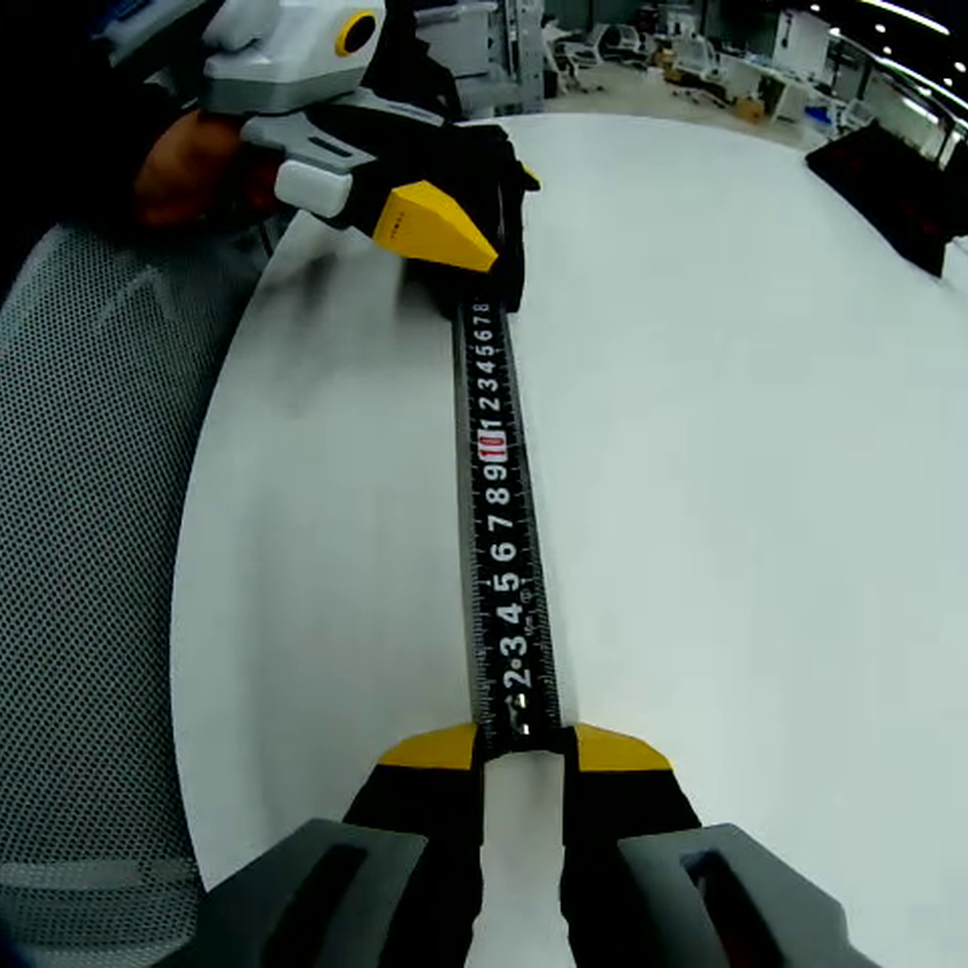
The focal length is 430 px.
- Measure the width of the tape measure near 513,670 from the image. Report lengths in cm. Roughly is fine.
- 2 cm.
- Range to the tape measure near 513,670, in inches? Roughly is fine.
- 4 in.
